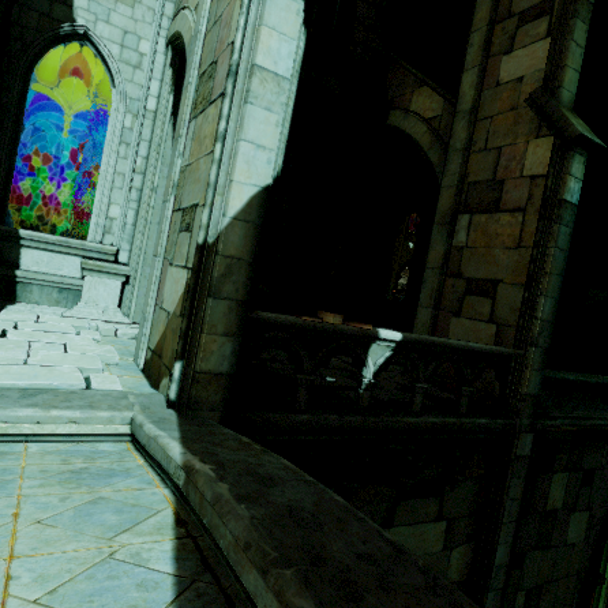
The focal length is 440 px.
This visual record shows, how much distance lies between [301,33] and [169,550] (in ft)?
17.1

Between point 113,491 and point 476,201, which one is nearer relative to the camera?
point 113,491

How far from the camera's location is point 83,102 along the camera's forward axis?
1593cm

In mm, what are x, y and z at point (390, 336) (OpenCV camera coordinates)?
(1198, 436, 6195)

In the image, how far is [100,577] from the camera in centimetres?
209

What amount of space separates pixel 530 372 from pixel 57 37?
11270mm

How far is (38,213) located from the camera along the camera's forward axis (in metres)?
15.7

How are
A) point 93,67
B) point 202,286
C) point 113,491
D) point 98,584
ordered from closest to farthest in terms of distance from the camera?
point 98,584
point 113,491
point 202,286
point 93,67

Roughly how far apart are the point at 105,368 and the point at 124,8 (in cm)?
812

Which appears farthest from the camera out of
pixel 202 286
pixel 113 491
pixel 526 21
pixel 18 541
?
pixel 526 21

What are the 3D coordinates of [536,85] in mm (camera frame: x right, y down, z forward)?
(4287, -4067, 8117)

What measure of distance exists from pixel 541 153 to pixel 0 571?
902 centimetres

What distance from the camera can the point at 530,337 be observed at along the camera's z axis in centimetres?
773

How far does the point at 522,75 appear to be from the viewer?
838 cm

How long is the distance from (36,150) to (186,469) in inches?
666

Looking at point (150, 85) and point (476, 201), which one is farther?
point (150, 85)

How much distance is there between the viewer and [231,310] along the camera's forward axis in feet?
15.9

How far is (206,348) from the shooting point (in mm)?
4762

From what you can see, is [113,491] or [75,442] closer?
[113,491]

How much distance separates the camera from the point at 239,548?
2.05m

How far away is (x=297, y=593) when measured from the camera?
171 cm

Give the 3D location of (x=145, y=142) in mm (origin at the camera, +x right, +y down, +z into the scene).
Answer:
(-3628, -3689, 9626)

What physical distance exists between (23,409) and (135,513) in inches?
80.0
